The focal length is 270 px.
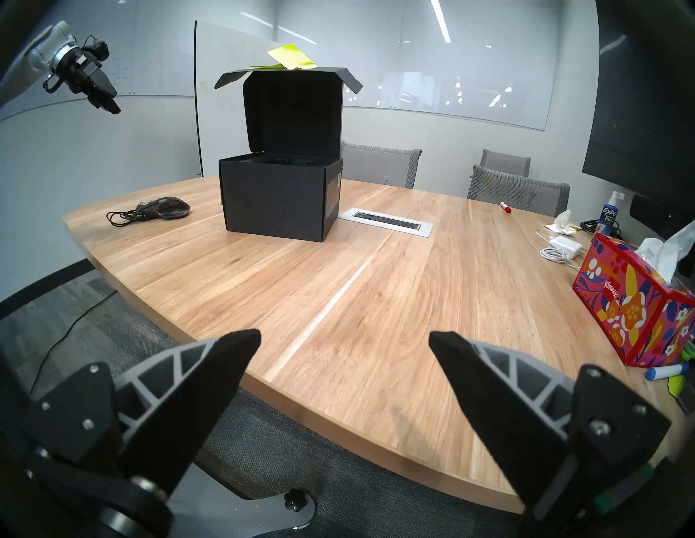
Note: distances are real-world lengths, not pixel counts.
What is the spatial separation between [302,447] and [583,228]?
52.83 inches

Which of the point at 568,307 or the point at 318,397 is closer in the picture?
the point at 318,397

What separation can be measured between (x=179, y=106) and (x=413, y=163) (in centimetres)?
215.3

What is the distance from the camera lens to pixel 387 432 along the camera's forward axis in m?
0.211

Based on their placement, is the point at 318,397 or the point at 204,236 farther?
the point at 204,236

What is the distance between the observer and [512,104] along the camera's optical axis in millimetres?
2164

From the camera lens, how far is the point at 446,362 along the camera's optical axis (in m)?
0.095

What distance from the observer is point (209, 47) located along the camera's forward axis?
1.830 metres

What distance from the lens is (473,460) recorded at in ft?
0.617

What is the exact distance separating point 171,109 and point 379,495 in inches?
113.77

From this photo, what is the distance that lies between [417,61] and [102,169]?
2.907m

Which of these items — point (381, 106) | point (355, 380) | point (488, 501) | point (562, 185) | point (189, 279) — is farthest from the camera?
point (381, 106)

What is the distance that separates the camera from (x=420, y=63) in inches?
92.60

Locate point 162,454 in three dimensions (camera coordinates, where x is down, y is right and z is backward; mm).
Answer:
(50, -47, -56)

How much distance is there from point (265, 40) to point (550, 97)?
8.995ft

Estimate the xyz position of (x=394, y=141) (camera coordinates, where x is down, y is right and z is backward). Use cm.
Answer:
(-129.3, 55.0, -276.1)

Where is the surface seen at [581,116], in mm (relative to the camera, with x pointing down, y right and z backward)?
(-1318, 2156, -1910)

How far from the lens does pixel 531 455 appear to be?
5.0 centimetres

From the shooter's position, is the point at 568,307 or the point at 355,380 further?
the point at 568,307

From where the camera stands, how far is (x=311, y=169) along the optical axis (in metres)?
0.493

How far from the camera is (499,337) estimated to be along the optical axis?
32.8 centimetres

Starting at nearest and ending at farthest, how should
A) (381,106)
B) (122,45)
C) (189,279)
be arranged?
(189,279), (122,45), (381,106)

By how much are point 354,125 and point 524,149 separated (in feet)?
5.770
